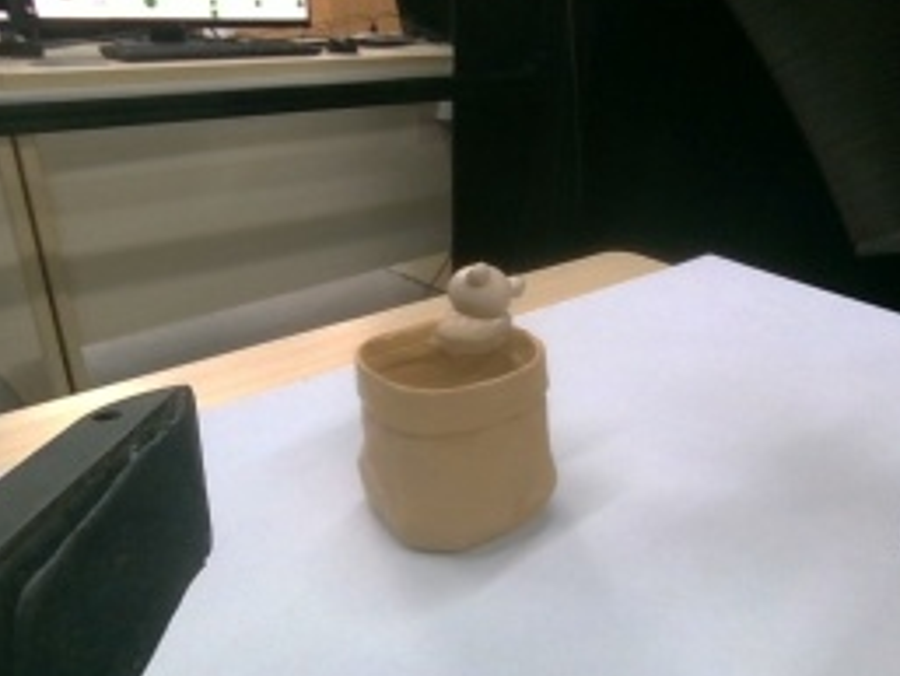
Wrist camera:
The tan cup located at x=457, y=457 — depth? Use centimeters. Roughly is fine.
The estimated depth of the tan cup located at x=457, y=457 from the camera is 29 cm.
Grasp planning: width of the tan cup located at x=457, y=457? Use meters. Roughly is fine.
From the image, the width of the tan cup located at x=457, y=457 is estimated at 0.07 m.
